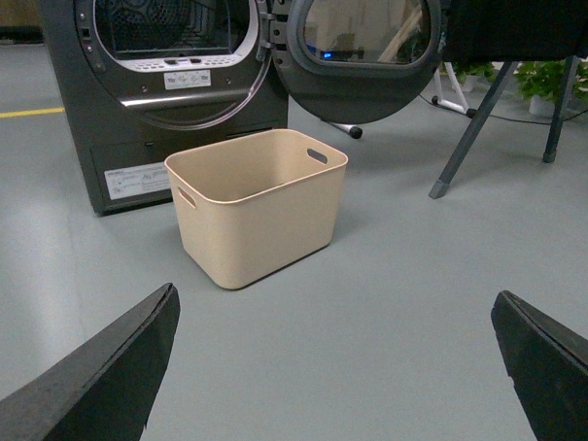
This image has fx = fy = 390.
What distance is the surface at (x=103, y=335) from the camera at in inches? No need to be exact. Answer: 3 inches
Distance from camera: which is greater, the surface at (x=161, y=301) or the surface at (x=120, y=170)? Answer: the surface at (x=120, y=170)
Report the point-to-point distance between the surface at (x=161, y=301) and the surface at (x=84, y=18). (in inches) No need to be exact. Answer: 40 inches
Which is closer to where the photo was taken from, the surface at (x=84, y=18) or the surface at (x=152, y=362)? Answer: the surface at (x=152, y=362)
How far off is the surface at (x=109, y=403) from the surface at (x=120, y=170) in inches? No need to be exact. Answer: 43 inches
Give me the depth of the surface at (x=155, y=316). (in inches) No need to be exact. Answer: 3 inches
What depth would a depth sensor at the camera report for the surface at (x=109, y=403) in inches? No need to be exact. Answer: 3 inches
